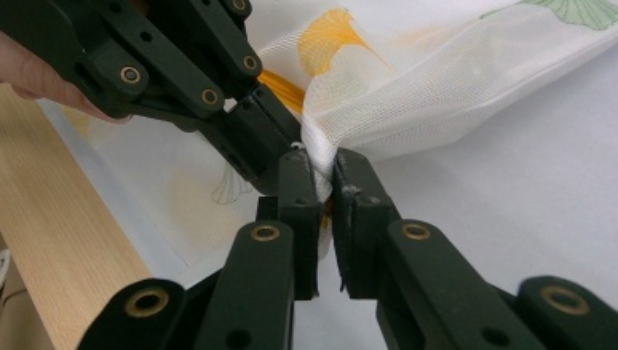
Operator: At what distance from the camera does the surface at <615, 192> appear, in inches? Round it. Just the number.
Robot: 6
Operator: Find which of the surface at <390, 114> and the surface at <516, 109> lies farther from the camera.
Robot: surface at <516, 109>
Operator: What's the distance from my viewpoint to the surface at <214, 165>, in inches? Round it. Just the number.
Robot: 7
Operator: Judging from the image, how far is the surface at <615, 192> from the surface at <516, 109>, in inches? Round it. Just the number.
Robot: 2
